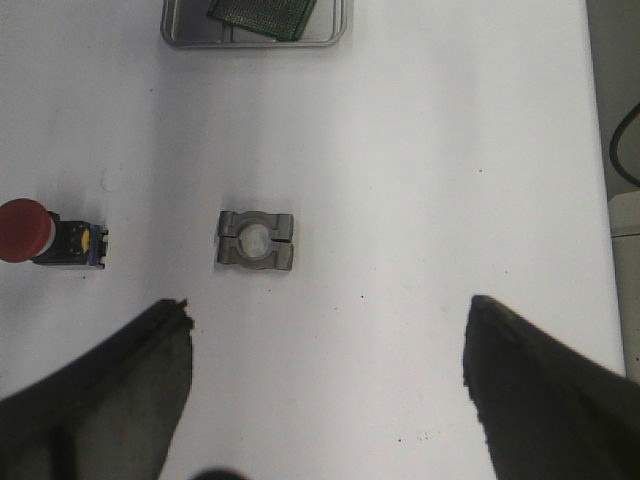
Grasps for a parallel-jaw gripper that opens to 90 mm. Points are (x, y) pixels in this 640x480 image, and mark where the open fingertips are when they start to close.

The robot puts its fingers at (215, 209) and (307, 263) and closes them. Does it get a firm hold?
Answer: Yes

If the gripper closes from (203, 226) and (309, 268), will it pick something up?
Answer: Yes

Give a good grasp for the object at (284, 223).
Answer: [[254, 284], [261, 198]]

